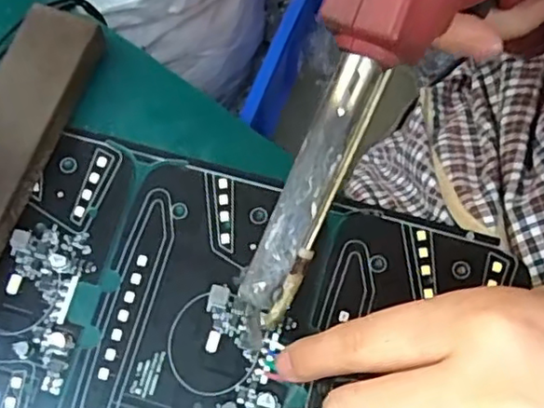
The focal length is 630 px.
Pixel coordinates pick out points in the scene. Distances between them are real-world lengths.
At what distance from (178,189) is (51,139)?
0.176 ft

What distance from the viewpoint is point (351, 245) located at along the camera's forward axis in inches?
9.62

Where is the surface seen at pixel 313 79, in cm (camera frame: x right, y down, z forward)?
(6.8, -20.9, 109.7)

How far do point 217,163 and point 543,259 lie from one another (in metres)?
0.180

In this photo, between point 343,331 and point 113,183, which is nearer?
point 343,331

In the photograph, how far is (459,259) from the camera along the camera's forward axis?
0.801 feet

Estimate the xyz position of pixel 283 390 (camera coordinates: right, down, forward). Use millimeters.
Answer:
(4, 69, 225)

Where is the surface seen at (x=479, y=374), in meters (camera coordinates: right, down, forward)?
(0.053, 0.044, 0.161)

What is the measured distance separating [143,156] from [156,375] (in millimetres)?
88

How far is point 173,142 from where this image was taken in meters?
0.257

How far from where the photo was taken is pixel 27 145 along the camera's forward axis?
23.8 cm

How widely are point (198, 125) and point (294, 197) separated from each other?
81 mm

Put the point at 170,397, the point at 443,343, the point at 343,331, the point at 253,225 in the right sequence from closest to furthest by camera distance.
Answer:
the point at 443,343
the point at 343,331
the point at 170,397
the point at 253,225

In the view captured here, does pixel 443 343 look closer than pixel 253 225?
Yes

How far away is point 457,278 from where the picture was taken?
242mm

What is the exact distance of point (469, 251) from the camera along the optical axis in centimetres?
24.5

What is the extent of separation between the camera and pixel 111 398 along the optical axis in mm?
222

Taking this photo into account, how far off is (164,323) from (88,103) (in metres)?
0.098

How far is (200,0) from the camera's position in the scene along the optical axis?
73.6 cm

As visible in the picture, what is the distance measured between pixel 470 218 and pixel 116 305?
20.1 cm

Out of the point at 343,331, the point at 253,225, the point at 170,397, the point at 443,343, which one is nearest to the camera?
the point at 443,343

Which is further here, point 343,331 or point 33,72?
point 33,72

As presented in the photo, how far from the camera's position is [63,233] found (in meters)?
0.242
